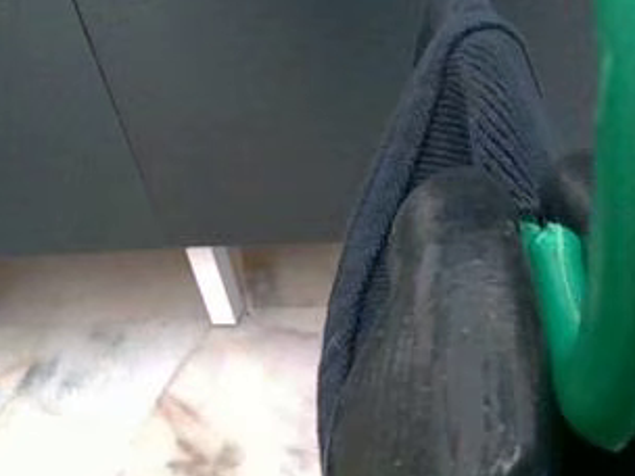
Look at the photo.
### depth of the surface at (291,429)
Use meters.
About 1.047 m

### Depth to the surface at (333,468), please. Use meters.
About 0.063 m

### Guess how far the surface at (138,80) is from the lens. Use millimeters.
About 868 mm

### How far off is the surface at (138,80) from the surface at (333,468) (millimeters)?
About 842 mm

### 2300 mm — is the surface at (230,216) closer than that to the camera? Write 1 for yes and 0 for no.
1

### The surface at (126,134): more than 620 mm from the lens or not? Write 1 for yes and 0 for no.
1

